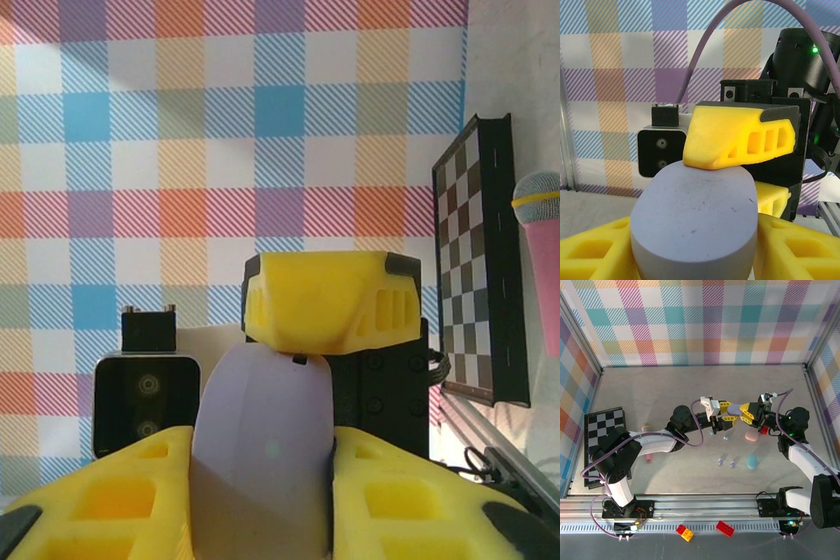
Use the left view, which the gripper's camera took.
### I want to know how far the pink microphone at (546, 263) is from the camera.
453 mm.

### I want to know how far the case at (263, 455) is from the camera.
76 mm.

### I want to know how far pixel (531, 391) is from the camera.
530 mm.

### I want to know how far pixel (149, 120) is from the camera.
810 mm.

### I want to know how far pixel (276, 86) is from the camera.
798 mm.

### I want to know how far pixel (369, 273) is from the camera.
110 mm.

